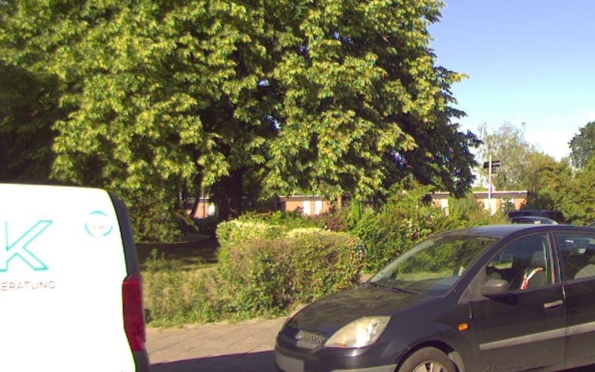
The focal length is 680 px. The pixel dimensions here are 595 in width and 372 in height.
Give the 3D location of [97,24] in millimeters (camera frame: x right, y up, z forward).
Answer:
(-3905, 3104, 14550)

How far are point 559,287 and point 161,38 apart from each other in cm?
991

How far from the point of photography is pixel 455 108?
68.2 feet

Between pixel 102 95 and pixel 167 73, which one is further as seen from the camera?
pixel 167 73

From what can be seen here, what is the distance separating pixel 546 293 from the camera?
5.68 metres

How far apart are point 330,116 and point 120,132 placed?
167 inches

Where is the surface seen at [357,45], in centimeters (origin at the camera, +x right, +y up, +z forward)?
(148, 324, 1650)

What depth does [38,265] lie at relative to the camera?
146 inches

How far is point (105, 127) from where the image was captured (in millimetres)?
13614

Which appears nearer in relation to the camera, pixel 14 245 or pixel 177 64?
pixel 14 245

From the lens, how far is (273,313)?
29.3 feet

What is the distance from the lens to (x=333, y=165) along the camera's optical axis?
15.2m

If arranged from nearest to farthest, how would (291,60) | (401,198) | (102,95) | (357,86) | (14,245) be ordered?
(14,245) → (102,95) → (291,60) → (401,198) → (357,86)

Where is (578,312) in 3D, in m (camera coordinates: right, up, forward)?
(2.47, -1.07, 5.68)

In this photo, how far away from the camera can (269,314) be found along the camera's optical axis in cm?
903

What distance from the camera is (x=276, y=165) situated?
15.1 metres

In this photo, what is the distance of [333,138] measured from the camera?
49.2 feet

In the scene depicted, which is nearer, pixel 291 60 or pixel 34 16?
pixel 291 60

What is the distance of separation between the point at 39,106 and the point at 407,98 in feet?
27.5

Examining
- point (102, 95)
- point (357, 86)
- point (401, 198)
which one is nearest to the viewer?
point (102, 95)

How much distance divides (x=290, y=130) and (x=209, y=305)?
6354mm

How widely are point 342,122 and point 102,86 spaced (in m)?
5.07

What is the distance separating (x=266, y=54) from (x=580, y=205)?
2870 centimetres
